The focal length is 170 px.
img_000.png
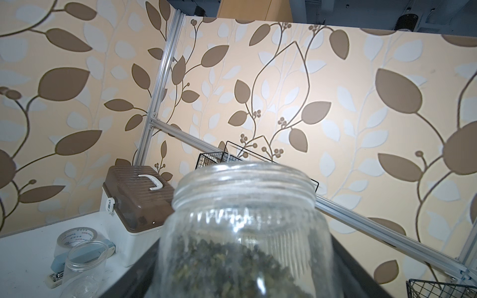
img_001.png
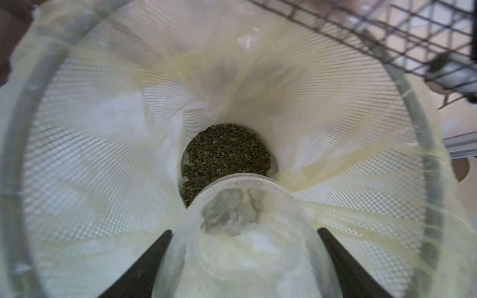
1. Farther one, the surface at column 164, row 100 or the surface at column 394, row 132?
The surface at column 164, row 100
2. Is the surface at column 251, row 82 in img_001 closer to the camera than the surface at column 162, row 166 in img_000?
Yes
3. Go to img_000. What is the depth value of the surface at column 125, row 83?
76.4 cm
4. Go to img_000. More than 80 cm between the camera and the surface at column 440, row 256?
No
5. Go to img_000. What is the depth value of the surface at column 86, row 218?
70.8 cm
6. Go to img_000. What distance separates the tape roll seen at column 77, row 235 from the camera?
58.9 cm
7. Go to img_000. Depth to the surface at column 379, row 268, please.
48.5 cm
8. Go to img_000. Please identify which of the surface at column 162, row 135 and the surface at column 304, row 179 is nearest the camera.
The surface at column 304, row 179
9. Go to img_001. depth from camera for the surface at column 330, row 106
16.6 cm
